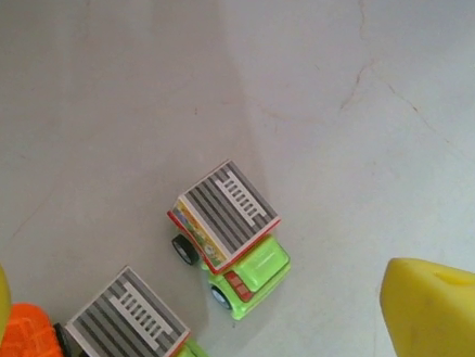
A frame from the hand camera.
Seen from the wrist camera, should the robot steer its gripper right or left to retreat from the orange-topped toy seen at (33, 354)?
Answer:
right
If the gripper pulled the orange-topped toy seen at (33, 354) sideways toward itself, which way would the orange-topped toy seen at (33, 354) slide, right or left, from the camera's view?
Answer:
right
